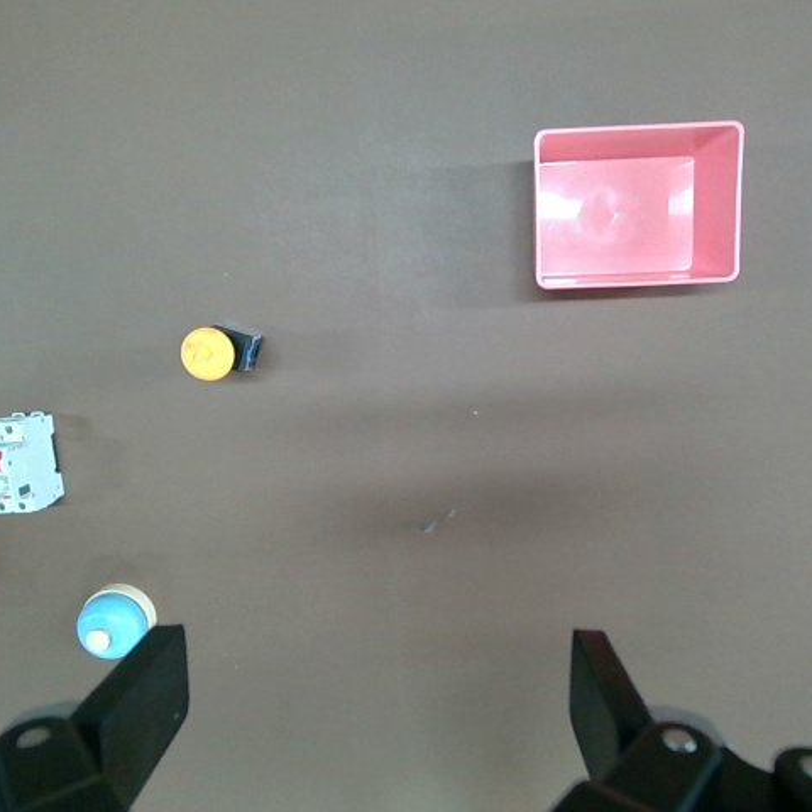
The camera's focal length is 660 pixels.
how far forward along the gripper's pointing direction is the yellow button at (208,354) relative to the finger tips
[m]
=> 0.318
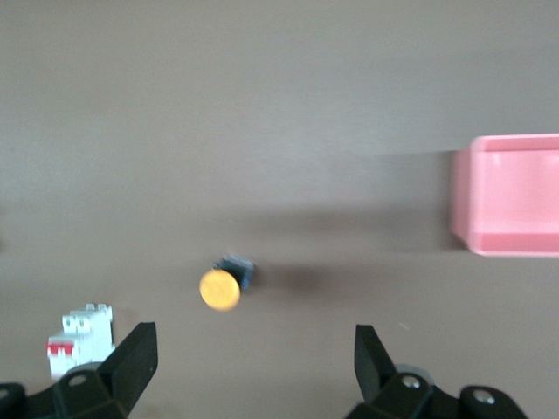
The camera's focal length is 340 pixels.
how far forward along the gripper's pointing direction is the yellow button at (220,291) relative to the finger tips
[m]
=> 0.162
